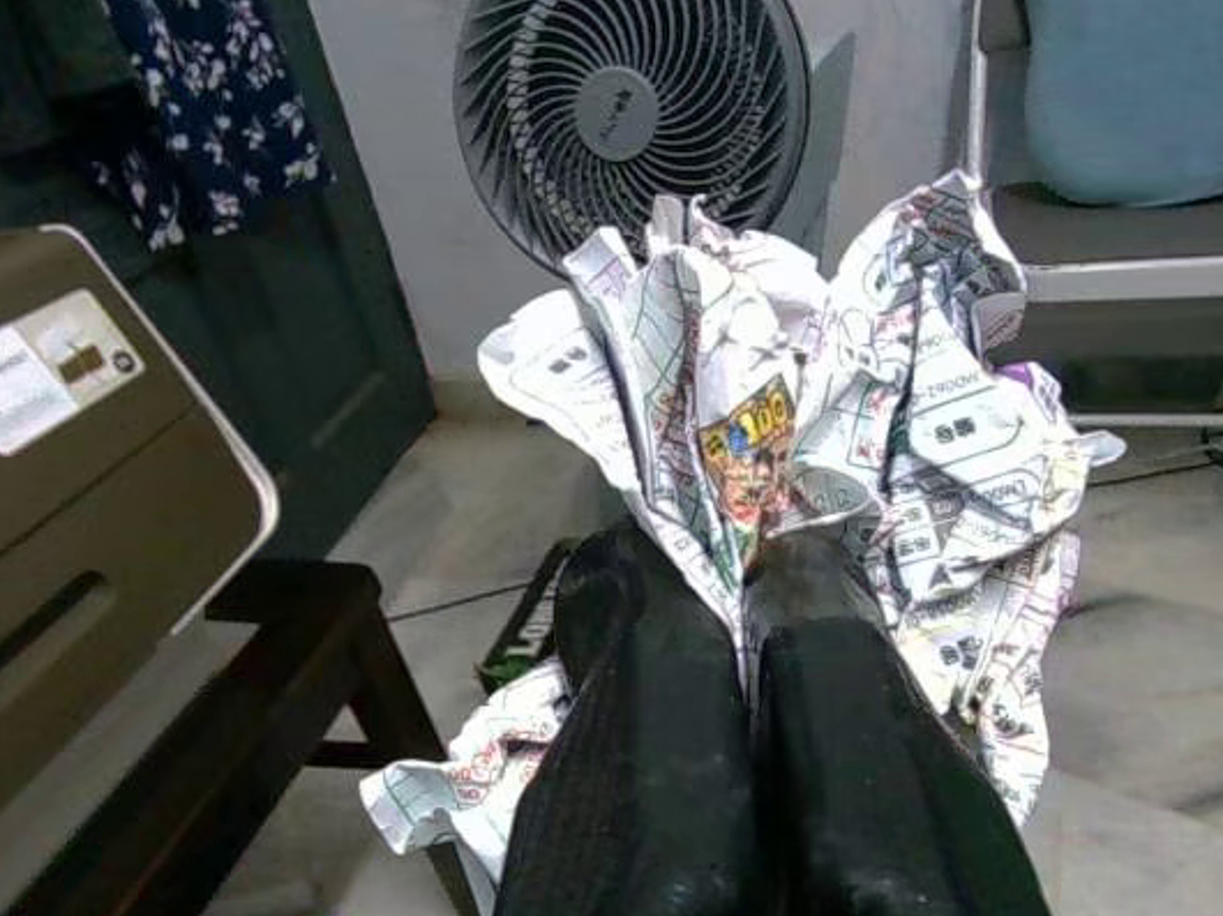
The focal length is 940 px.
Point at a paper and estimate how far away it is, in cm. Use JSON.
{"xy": [755, 398], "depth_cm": 9.4}
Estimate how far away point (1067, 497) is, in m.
0.11
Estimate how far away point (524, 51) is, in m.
0.64
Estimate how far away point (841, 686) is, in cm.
6.7
